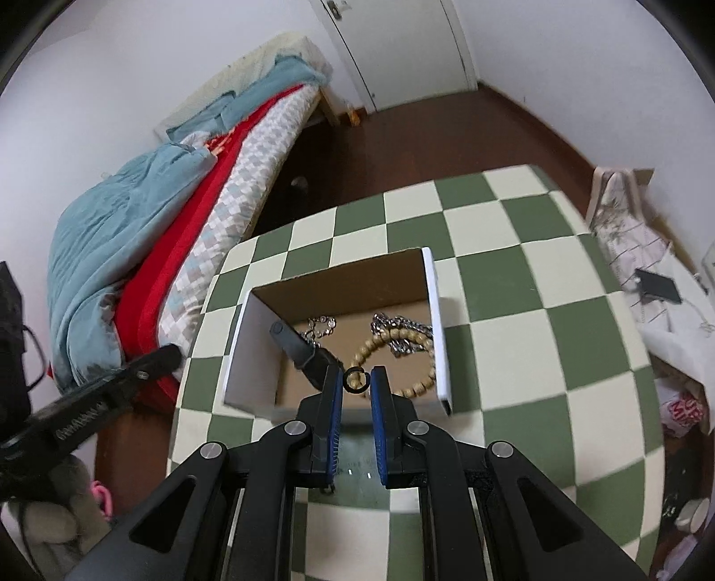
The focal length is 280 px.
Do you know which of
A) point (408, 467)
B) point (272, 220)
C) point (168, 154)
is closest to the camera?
point (408, 467)

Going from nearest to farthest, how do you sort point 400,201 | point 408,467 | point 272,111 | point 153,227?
point 408,467 < point 400,201 < point 153,227 < point 272,111

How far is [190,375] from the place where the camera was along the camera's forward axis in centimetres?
34.8

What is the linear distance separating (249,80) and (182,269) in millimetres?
1934

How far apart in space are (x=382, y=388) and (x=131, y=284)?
70.3cm

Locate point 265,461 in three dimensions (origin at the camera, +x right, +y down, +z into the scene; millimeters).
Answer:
(-23, 40, 60)

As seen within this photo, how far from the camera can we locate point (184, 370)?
1.177 ft

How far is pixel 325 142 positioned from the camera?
5.783ft

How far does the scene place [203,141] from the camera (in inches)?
58.10

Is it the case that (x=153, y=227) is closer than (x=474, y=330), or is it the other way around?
(x=474, y=330)

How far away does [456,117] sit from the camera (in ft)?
4.450

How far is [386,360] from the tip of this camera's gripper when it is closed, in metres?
0.126

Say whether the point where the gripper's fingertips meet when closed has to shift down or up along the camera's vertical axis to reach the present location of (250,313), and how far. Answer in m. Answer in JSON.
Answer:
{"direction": "up", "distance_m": 0.026}

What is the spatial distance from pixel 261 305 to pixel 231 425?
0.480 ft

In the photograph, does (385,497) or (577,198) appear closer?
(385,497)

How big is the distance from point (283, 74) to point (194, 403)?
1.964m

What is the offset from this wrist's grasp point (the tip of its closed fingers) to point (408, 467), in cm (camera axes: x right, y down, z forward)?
(1.3, 0.8, -6.5)

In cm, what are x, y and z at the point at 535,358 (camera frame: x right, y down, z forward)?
(15.4, 4.7, 19.7)

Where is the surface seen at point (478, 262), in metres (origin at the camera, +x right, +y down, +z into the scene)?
(0.129, -0.043, 0.268)

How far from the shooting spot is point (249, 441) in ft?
0.844

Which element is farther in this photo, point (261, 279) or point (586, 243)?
point (261, 279)

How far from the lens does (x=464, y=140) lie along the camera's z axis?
118.4cm

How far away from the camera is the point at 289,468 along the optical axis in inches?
2.41

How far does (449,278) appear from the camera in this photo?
272 mm

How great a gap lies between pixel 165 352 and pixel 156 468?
1.204 metres

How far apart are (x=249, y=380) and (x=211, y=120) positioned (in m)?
2.224

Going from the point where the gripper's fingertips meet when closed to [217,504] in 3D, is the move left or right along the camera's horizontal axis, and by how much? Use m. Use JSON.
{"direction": "left", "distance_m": 0.034}
